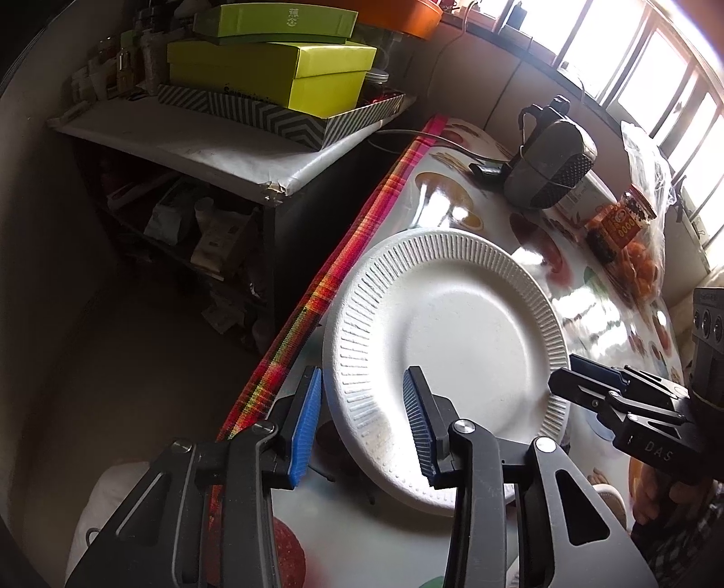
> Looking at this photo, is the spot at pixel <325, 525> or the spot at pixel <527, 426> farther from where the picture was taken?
the spot at pixel <527, 426>
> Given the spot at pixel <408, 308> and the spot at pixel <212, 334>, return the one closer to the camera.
the spot at pixel <408, 308>
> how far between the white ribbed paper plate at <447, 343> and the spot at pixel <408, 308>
approx. 31 millimetres
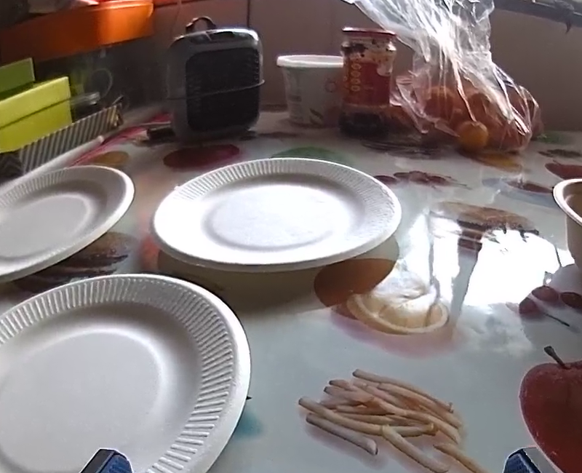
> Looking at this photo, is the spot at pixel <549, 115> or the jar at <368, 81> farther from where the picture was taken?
the spot at pixel <549, 115>
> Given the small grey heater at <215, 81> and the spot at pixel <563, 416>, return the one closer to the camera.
the spot at pixel <563, 416>
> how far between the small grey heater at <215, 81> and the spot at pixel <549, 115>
approx. 551 millimetres
